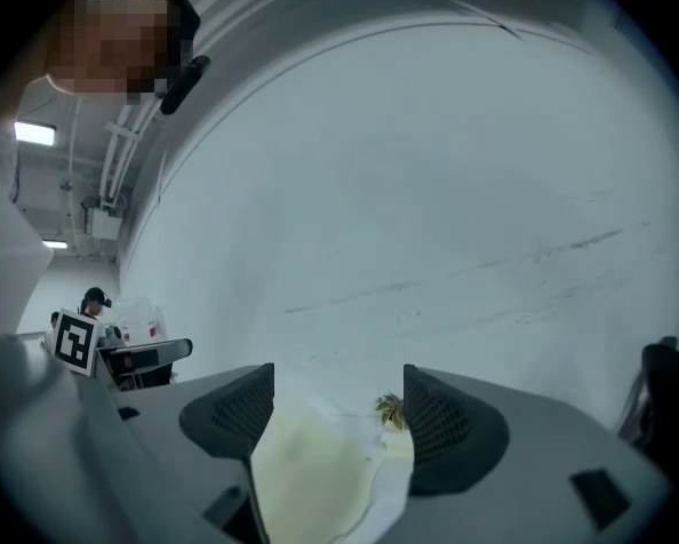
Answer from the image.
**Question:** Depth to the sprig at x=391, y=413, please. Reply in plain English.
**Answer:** 277 mm or so.

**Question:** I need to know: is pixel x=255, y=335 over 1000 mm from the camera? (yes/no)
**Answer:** no

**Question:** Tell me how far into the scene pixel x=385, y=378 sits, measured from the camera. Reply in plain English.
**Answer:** That's 343 mm.

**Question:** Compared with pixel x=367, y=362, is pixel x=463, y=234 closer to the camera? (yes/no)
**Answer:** yes

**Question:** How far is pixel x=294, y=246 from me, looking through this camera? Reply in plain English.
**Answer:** 445 mm or so.

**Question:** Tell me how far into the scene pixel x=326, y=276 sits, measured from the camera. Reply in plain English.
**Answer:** It's about 408 mm away.

